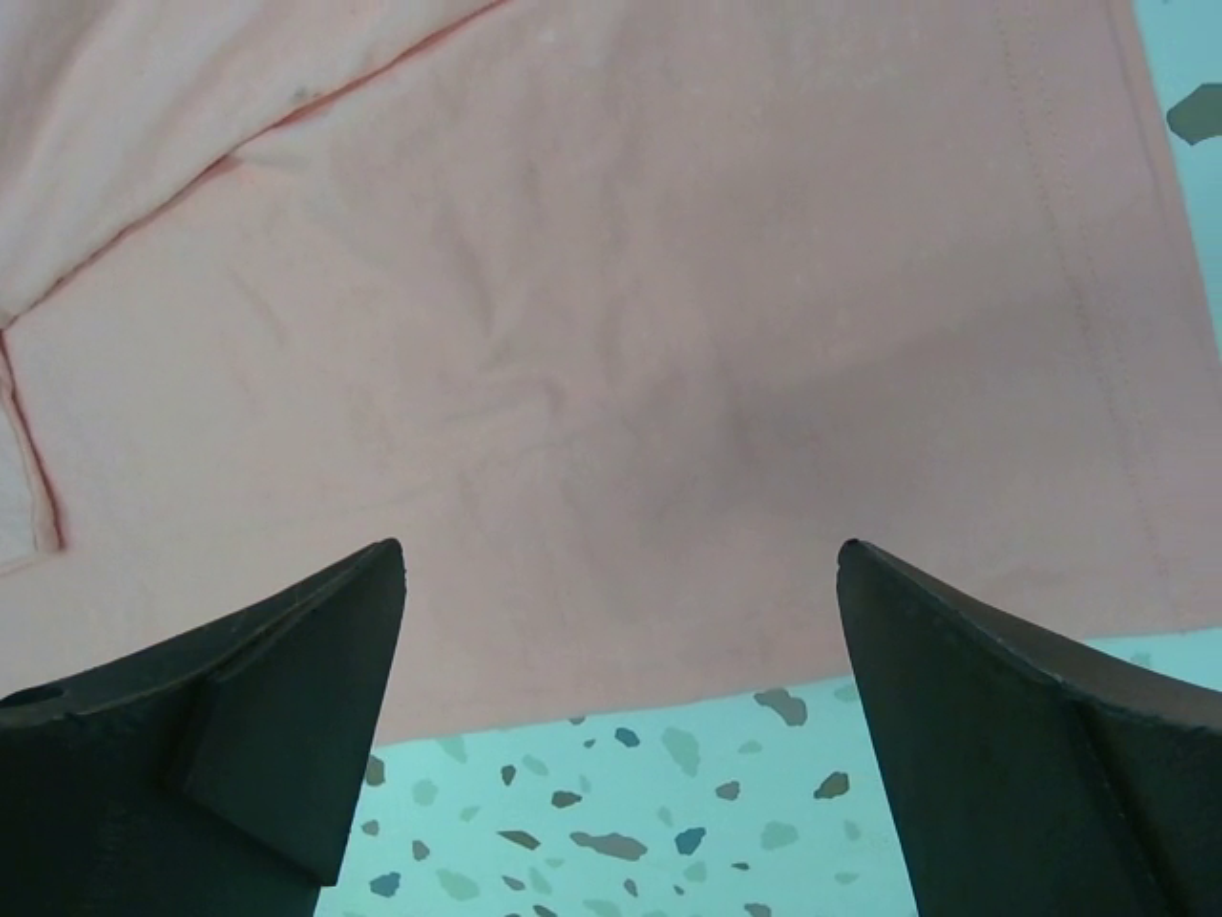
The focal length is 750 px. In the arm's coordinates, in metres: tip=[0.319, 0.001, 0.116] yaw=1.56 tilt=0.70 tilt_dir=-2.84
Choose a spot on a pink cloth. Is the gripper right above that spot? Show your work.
Pink cloth: pixel (634, 304)
Going straight down, the gripper lands at: (704, 458)
Offset right in the image ≈ -0.023 m
Offset up in the image ≈ 0.050 m
Image right, in the arm's axes = (cos(yaw), sin(yaw)) = (cos(1.56), sin(1.56)) = (0.011, 1.000)
Image up, in the arm's axes = (-sin(yaw), cos(yaw)) = (-1.000, 0.011)
Move = offset right × image right + offset up × image up = -0.023 × (0.011, 1.000) + 0.050 × (-1.000, 0.011) = (-0.050, -0.022) m
Target = tip + move = (0.319, 0.001) + (-0.050, -0.022) = (0.269, -0.021) m
Length of the move = √((-0.050)² + (-0.022)²) = 0.055 m
Lined up (within 0.02 m)? 0.055 ≥ 0.02, so no
